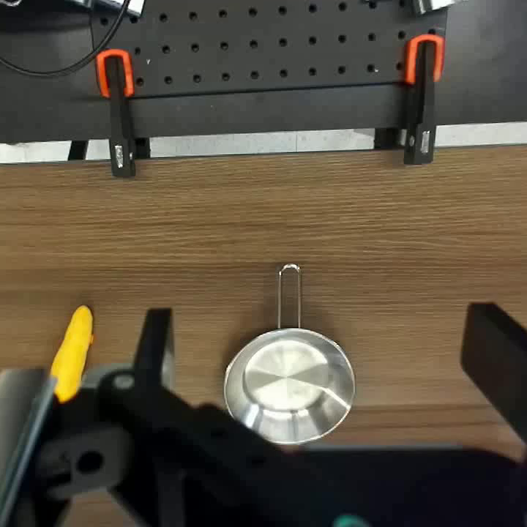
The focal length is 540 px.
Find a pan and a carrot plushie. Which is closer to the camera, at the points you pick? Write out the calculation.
Pan: at (290, 384), depth: about 56.8 cm
Carrot plushie: at (72, 354), depth: about 51.6 cm
Compare the depths: 51.6 < 56.8
Answer: carrot plushie
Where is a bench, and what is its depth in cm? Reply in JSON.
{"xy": [213, 219], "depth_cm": 52.8}
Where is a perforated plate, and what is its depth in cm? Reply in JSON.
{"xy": [269, 59], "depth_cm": 46.7}
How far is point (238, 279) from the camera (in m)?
0.553
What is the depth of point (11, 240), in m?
0.536
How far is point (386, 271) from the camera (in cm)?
55.0
